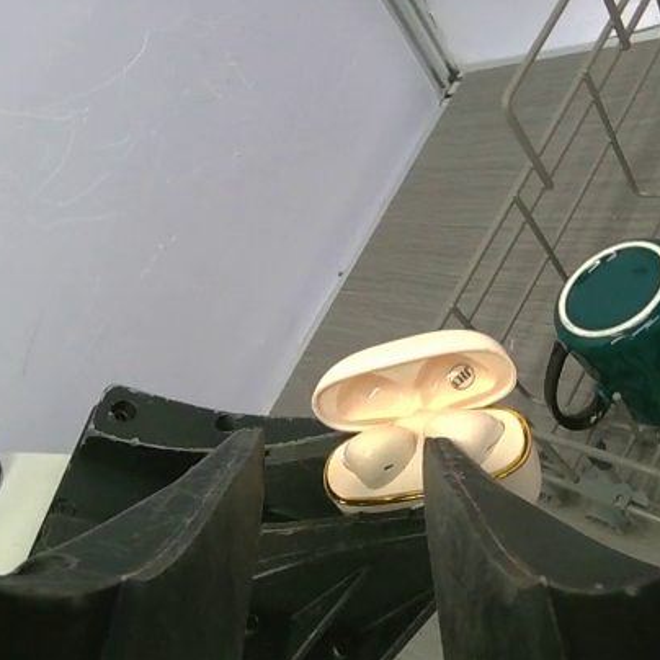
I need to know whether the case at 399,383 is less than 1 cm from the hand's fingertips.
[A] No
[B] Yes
[A]
